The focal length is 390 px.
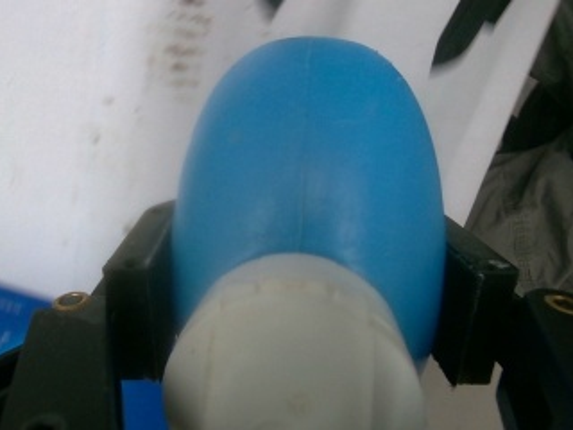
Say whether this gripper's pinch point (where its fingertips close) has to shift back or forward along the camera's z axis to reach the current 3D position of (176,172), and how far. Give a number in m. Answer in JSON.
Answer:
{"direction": "forward", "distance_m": 0.184}

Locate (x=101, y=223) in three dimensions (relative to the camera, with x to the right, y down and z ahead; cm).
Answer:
(-15.4, 0.7, 30.9)

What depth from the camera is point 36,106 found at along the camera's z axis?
284mm

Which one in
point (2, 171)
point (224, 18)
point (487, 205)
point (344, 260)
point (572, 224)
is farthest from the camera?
point (487, 205)

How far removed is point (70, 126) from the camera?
0.29 m

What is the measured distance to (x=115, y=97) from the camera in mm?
283

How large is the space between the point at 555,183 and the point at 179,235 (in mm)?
450

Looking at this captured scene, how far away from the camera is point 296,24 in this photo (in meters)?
0.27

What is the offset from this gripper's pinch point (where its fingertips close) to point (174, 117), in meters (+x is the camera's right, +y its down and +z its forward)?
(-0.084, -0.081, 0.173)

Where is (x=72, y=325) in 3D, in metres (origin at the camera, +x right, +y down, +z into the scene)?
(-0.036, 0.019, 0.062)

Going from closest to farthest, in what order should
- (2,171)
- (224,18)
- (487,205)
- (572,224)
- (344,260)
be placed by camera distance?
(344,260), (224,18), (2,171), (572,224), (487,205)

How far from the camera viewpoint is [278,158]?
0.244 ft

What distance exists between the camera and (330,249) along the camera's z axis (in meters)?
0.07

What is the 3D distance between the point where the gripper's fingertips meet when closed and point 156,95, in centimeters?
21.7

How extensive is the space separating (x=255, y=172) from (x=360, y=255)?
25mm

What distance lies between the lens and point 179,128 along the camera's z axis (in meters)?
0.29

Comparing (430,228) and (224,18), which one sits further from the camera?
(224,18)

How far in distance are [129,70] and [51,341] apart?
10.44 inches

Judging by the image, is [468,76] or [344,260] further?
[468,76]

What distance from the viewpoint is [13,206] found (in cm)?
30.5

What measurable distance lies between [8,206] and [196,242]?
0.31m

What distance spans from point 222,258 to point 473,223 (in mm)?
420

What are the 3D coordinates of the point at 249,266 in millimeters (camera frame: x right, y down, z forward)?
(-6, 9, 65)

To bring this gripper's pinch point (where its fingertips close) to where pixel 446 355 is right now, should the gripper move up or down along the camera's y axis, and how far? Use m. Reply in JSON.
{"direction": "down", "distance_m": 0.022}

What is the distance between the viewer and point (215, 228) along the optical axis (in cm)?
7.5

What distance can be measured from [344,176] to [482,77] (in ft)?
0.85
